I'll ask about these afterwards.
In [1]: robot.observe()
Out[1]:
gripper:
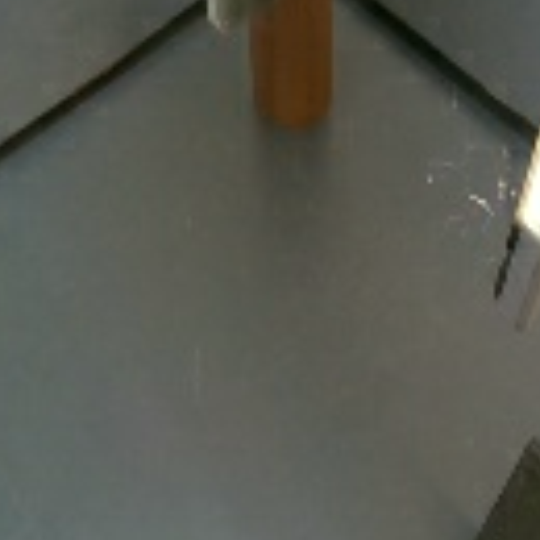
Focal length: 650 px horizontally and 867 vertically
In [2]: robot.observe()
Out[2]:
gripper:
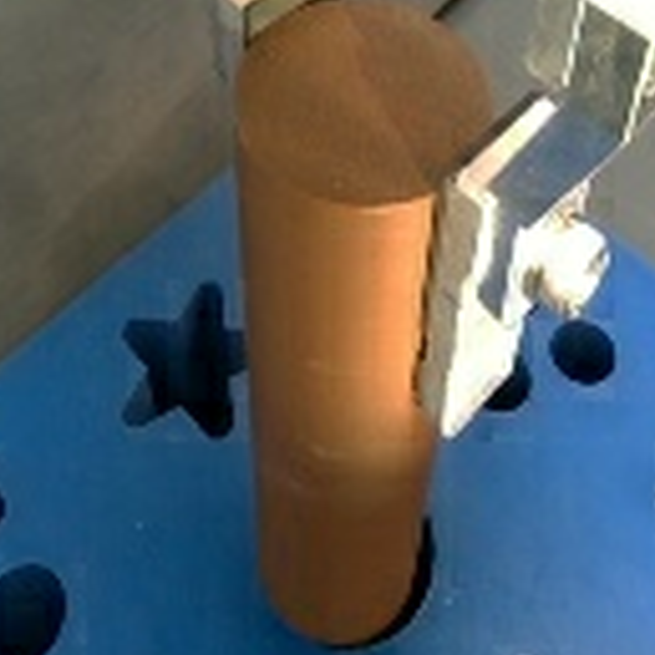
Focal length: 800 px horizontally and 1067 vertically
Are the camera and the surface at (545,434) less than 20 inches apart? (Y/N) Y
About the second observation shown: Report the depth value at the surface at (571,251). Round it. Roughly 4 inches.
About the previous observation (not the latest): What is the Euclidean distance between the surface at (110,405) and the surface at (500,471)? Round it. My estimate is 6 inches.
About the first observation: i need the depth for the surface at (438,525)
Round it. The surface at (438,525) sits about 9 inches away.
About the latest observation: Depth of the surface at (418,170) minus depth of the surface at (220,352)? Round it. Around -6 inches, I think.
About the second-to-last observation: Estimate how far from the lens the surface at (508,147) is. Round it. Roughly 12 inches.
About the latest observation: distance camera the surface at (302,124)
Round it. About 5 inches.
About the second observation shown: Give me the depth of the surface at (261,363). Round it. The camera is 5 inches from the surface at (261,363).
